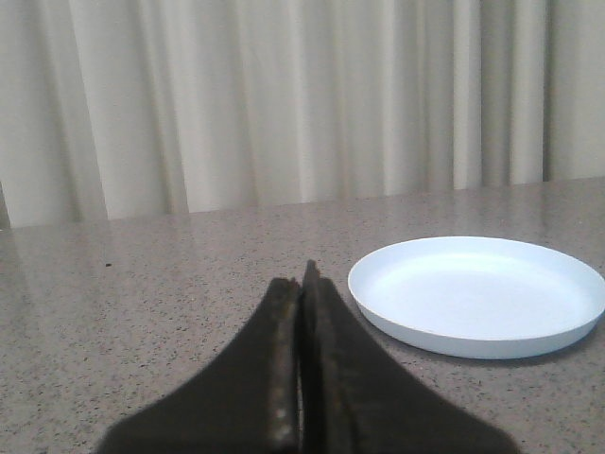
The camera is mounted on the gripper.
Nearer to camera: point 222,84, or the plate @ 476,295? Answer in JSON. -> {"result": "plate @ 476,295"}
Work out how far point 382,341 is from the camera's viewpoint. Answer in inches. Answer in JSON. -> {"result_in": 12.6}
How far is point 339,77 from me, looking through this camera in inches? Answer in JSON. -> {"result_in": 27.0}
Tell me the distance from the viewpoint to point 302,82. Answer in inches. Answer in JSON. -> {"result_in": 26.4}
How far is it from point 222,84 over to point 236,113 in inches? Answer in JSON. -> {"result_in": 1.8}
The plate @ 476,295 to point 233,84, how far in inches? Answer in JSON. -> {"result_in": 18.2}
closest to cam between point 233,84 and point 124,415? Answer in JSON. -> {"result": "point 124,415"}
Tell me the distance between the camera and point 236,113. Answer in inches. Answer in JSON. -> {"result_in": 27.2}
